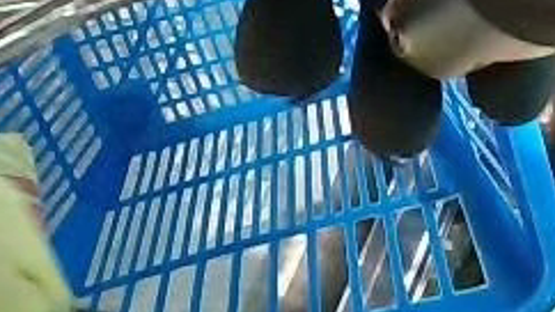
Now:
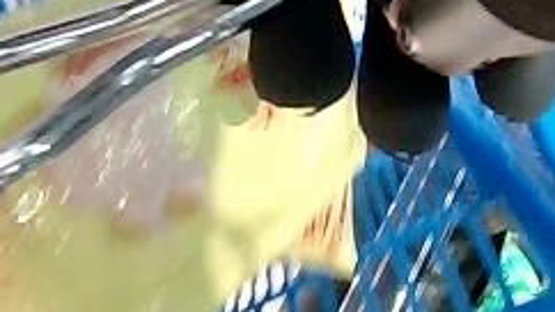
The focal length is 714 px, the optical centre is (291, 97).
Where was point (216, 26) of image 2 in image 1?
moved
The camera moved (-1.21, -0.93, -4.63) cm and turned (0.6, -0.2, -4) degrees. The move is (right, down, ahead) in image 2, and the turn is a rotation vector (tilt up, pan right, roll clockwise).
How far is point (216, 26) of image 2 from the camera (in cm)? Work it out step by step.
In image 1: it moved, so can't triangulate
Depth ≈ 11.7 cm
